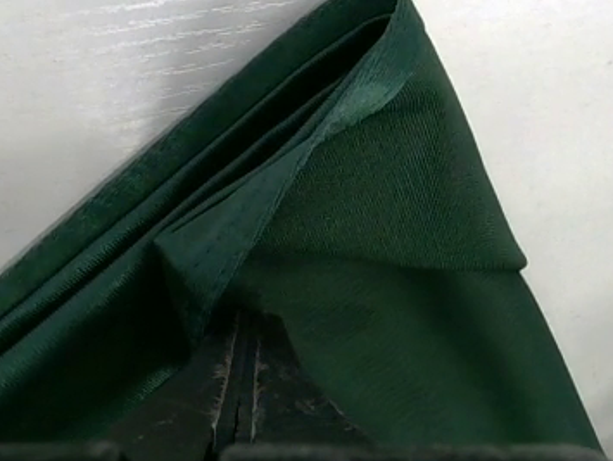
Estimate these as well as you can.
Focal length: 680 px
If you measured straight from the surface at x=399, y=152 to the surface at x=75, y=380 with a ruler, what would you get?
8.7 cm.
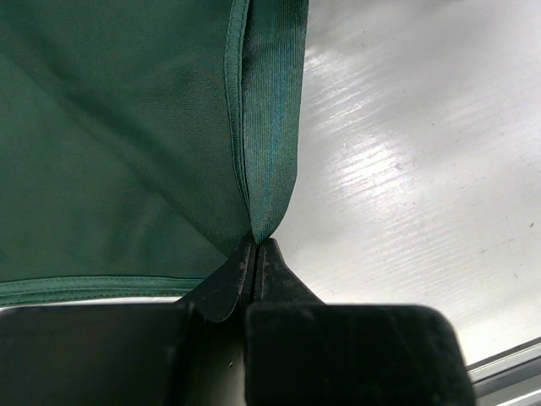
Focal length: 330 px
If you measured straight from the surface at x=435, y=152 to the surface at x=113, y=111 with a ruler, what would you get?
16.2 cm.
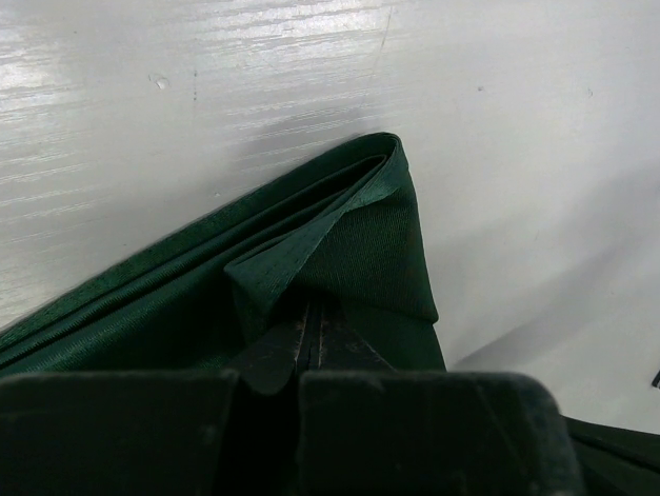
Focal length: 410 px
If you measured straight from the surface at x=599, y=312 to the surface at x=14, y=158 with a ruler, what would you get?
29.6 cm.
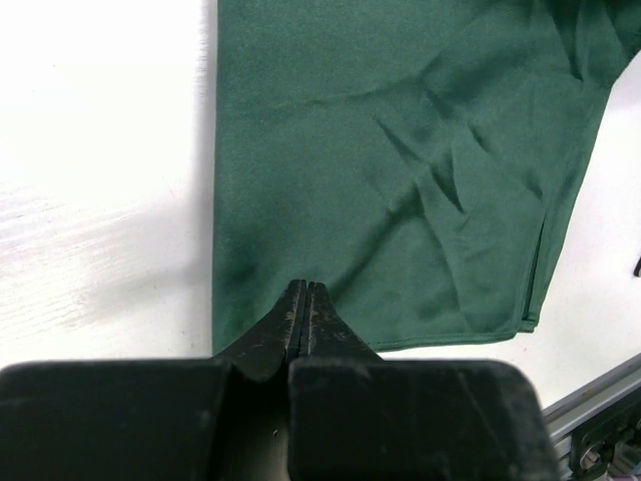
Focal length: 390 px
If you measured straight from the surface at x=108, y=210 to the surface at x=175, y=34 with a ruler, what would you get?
7.4 cm.
